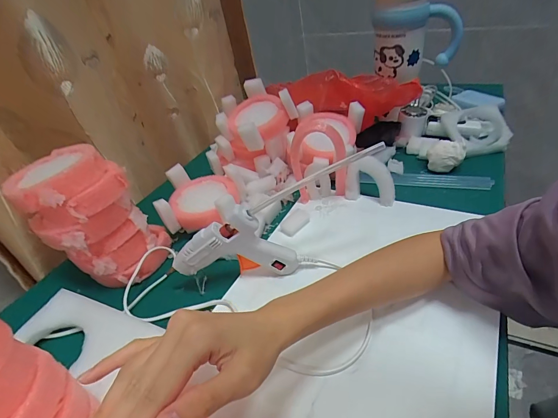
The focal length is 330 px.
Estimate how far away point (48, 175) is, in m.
0.352
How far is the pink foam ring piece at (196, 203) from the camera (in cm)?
49.5
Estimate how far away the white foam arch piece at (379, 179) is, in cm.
48.8
